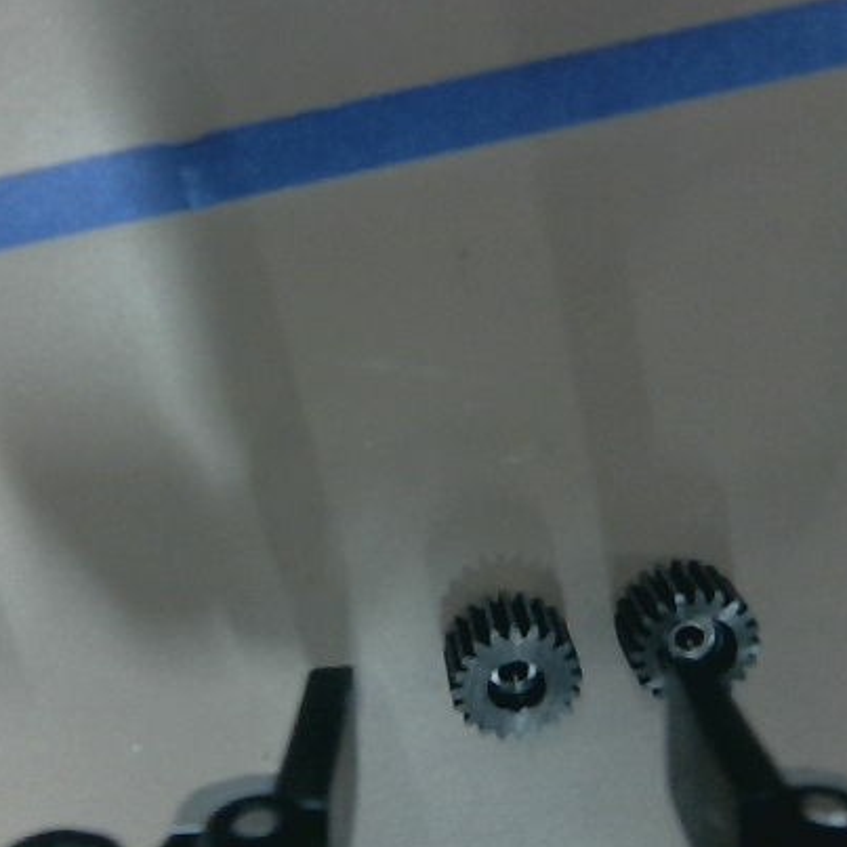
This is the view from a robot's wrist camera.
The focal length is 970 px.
The estimated width of the gear @ (515,675) is 21 mm.
The z-distance from the camera to the gear @ (515,675) is 160 mm.
